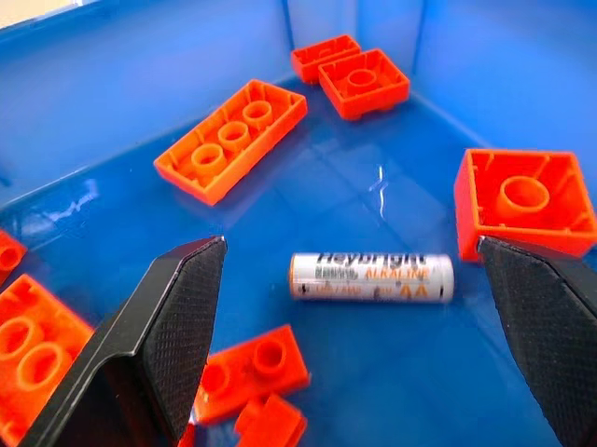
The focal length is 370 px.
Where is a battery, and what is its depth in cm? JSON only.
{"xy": [355, 277], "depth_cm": 11.7}
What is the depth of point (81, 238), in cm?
15.7
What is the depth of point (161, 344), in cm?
6.3
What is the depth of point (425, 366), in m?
0.11
